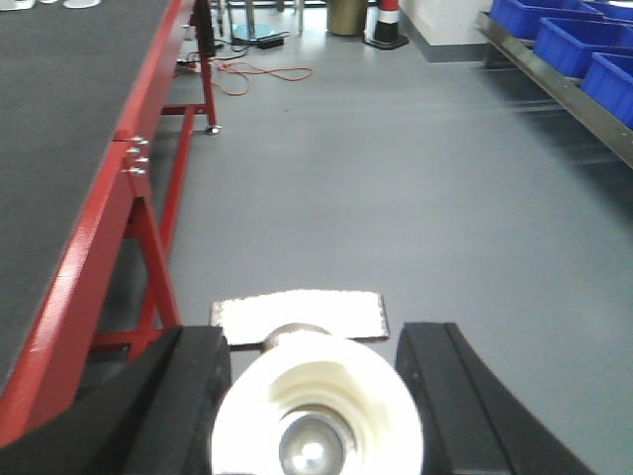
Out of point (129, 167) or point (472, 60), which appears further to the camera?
point (472, 60)

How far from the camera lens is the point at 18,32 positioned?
1.028m

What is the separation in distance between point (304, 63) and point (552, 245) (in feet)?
6.263

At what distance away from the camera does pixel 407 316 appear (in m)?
1.528

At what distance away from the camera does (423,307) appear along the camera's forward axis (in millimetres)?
1565

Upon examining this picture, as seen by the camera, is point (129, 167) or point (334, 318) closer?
point (334, 318)

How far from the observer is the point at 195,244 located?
178.5 cm

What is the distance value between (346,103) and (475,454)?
2.690 metres

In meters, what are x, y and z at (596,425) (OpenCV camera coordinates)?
(0.759, 0.543, 1.261)

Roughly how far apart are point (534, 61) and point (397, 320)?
1549 mm

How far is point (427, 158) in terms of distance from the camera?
2249 mm

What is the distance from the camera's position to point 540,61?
7.473ft

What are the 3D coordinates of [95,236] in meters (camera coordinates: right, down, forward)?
(-0.274, 0.027, 0.646)

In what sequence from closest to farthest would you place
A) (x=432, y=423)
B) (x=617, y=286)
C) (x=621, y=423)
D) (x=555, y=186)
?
(x=432, y=423), (x=621, y=423), (x=617, y=286), (x=555, y=186)

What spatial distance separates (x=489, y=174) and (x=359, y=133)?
2.128ft

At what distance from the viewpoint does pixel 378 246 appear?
1784mm

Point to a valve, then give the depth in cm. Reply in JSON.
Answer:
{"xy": [316, 421], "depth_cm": 11.5}

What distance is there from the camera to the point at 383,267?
1701 millimetres
